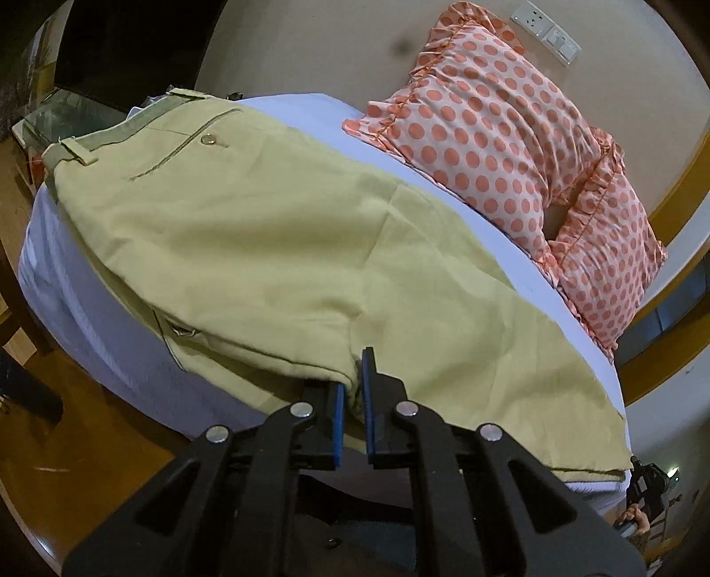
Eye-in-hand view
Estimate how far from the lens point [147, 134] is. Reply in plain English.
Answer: From the lens, point [147, 134] is about 5.4 in away.
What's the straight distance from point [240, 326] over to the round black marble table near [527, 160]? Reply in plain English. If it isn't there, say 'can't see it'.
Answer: can't see it
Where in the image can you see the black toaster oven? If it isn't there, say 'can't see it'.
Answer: can't see it
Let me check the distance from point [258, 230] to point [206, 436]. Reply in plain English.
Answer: The vector from point [258, 230] to point [206, 436] has a length of 4.2 in.
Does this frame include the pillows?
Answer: Yes.
